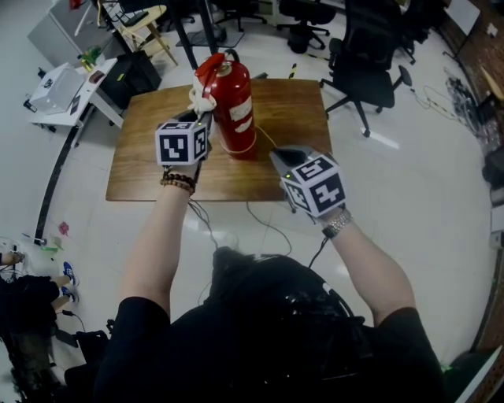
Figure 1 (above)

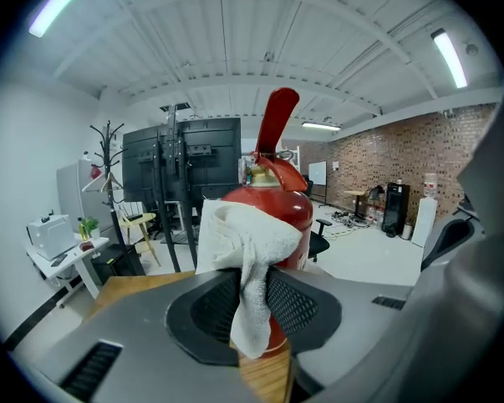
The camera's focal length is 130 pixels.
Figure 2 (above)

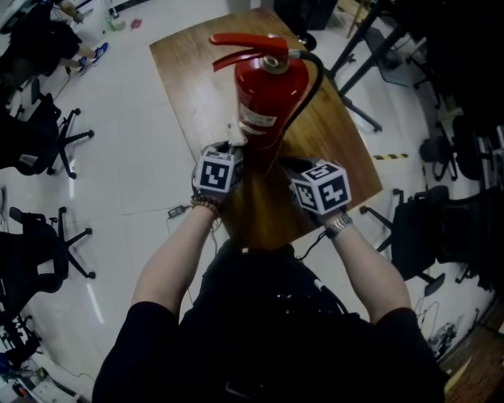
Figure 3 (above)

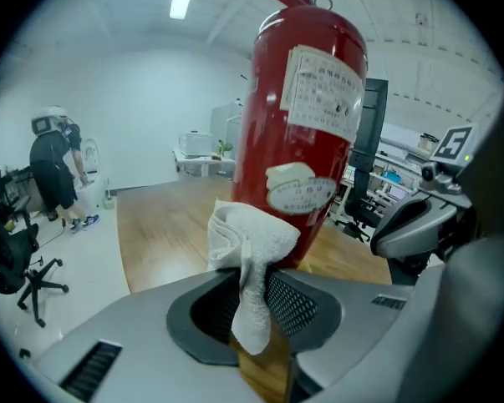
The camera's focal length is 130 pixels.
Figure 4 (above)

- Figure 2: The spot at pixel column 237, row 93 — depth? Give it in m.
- about 2.12 m
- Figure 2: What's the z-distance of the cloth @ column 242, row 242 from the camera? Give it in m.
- about 0.09 m
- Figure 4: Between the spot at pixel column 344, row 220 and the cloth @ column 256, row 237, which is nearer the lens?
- the cloth @ column 256, row 237
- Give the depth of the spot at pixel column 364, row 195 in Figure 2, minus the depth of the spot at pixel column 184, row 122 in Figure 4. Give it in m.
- 0.90 m
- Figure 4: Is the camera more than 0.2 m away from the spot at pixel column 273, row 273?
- nope
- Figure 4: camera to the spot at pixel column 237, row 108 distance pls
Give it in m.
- about 1.55 m
